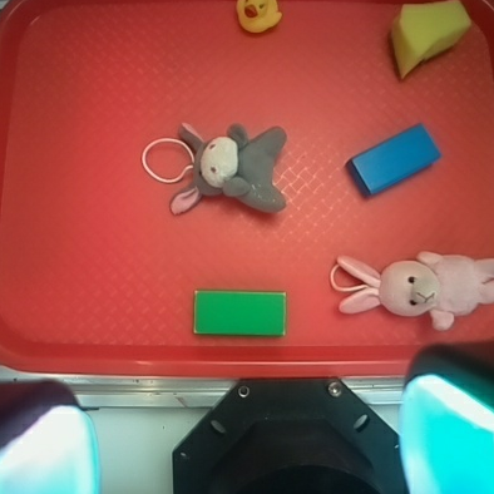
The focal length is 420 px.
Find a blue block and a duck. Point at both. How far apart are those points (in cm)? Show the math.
Blue block: pixel (394, 159), depth ≈ 28.7 cm
Duck: pixel (260, 11), depth ≈ 30.5 cm
Gap in the image plane ≈ 14.8 cm
Depth gap = 30.5 - 28.7 = 1.8 cm
Total distance = √(gap in the image plane² + depth gap²) = √(14.8² + 1.8²) = 14.9 cm
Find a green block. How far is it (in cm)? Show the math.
Pixel: (238, 311)
Opposite edges: (195, 312), (285, 315)
Span in pixels = √((285 - 195)² + (315 - 312)²) = 90 px
True span ≈ 6.0 cm
Depth = focal length × true span / span in pixels = 420 × 6.0 / 90 = 28.0 cm
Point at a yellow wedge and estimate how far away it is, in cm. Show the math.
Pixel: (430, 35)
Opposite edges: (392, 48), (462, 4)
Span in pixels = √((462 - 392)² + (48 - 4)²) = 83 px
True span ≈ 6.1 cm
Depth = focal length × true span / span in pixels = 420 × 6.1 / 83 = 30.9 cm
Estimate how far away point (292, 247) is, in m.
0.293
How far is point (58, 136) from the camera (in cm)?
30.1
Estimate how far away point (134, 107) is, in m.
0.304
